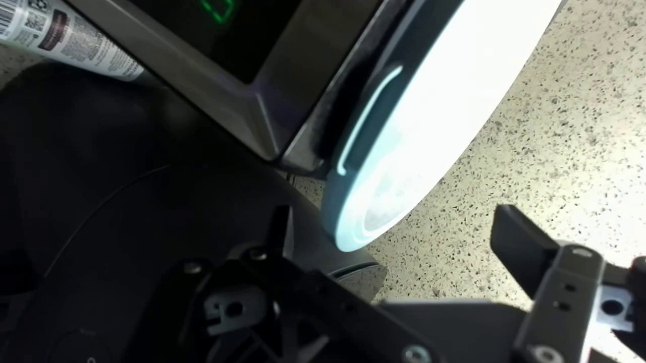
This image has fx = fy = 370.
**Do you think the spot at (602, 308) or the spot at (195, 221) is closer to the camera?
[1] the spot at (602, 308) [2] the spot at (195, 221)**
1

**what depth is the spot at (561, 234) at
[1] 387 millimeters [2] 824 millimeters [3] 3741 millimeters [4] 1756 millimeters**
1

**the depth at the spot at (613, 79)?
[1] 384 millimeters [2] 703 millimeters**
1

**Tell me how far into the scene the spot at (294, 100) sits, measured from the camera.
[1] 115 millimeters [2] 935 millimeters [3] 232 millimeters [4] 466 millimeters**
1

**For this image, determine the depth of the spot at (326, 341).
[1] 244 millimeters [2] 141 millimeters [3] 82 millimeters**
3

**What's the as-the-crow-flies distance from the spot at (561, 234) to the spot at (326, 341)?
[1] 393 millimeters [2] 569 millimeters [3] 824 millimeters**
1

